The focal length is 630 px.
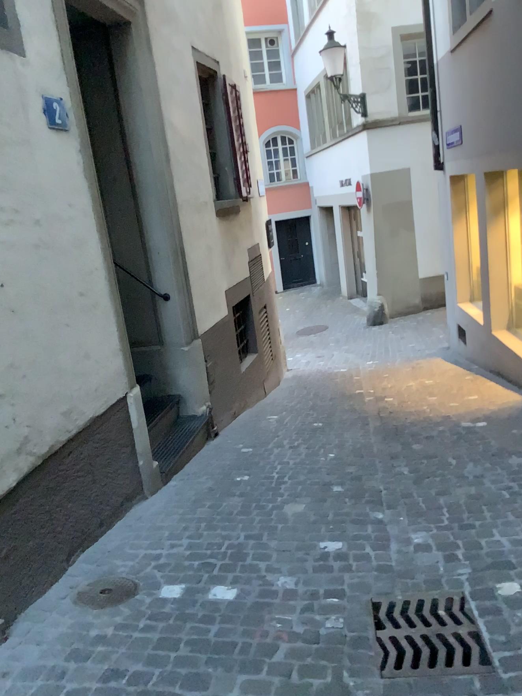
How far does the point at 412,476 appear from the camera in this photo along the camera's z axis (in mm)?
3921

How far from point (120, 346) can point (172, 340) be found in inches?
50.3

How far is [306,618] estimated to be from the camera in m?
2.42

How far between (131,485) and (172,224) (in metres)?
2.10

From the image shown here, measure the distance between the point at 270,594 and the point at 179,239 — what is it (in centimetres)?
308

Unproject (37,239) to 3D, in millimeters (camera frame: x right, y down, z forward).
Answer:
(-1038, -501, 2899)

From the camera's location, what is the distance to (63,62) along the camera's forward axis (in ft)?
10.7

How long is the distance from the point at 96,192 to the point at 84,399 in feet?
4.08

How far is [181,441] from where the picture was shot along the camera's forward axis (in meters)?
4.71

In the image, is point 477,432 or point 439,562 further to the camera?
point 477,432

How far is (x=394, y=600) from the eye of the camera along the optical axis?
8.18ft

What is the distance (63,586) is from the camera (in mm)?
2772

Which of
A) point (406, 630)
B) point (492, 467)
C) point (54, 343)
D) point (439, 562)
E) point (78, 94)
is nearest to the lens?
point (406, 630)

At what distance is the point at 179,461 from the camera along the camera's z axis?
4471 mm

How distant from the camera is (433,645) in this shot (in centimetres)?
219

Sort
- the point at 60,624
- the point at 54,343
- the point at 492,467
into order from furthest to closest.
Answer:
the point at 492,467 > the point at 54,343 > the point at 60,624

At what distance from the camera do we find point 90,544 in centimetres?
315

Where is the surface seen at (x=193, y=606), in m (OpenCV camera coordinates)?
(-0.27, 1.04, 2.55)

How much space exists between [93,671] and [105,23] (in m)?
3.95

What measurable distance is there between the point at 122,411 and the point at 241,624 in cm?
162

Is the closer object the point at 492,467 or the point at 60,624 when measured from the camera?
the point at 60,624

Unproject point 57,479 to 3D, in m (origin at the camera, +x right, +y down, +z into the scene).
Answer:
(-0.94, 0.61, 2.92)

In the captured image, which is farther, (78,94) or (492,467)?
(492,467)
